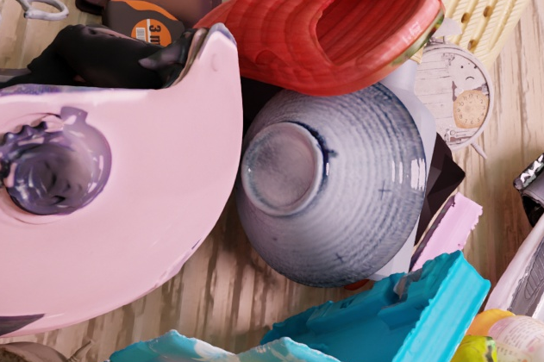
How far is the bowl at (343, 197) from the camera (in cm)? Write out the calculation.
Opposite edges: (331, 96), (331, 287)
Real size ≈ 11.4 cm
Size in pixels = 287 − 96 = 191 px
Focal length ≈ 790 px
Depth = focal length × real size ÷ size in pixels = 790 × 11.4 ÷ 191 = 47.2 cm
